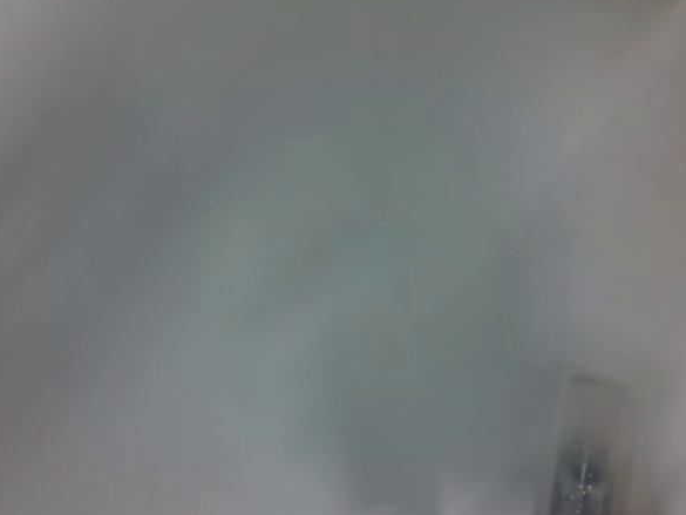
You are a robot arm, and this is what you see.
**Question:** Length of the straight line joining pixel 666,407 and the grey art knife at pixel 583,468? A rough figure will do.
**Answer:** 26 mm

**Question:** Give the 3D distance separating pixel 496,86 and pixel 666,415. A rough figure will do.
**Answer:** 97 mm

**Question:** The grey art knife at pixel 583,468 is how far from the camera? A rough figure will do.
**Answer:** 185 mm

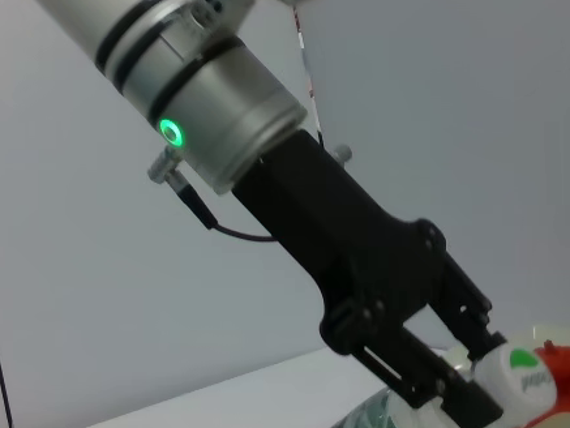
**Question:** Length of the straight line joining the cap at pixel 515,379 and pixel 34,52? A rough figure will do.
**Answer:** 630 mm

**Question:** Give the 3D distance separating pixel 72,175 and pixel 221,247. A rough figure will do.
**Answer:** 183 mm

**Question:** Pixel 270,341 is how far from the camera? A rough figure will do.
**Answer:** 920 mm

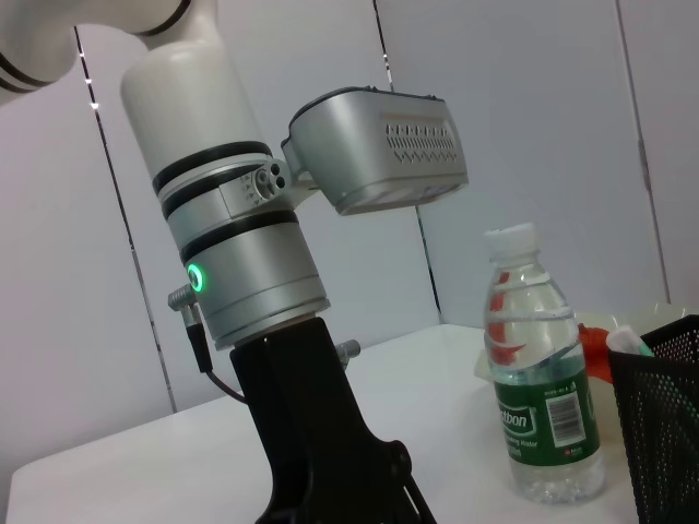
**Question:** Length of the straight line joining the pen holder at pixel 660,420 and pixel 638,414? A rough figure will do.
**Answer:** 13 mm

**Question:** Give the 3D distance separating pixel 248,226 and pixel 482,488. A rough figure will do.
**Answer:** 277 mm

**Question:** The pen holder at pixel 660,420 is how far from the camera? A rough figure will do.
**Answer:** 336 mm

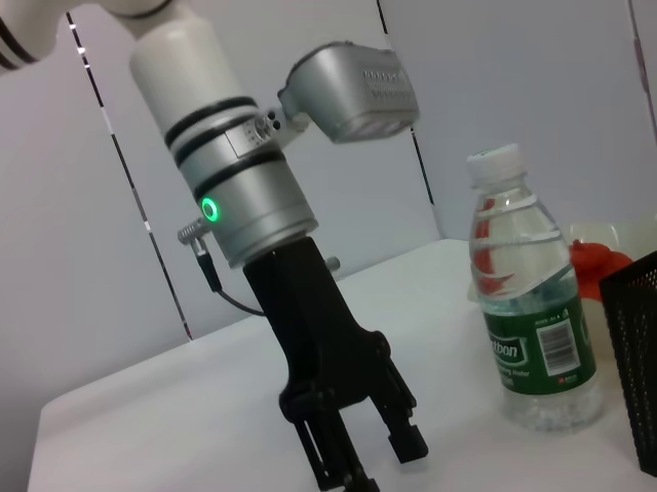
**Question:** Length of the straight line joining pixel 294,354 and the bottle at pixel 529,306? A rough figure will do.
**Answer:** 142 mm

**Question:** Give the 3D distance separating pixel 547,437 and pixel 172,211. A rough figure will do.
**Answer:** 594 mm

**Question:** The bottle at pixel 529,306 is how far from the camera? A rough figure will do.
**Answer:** 371 mm

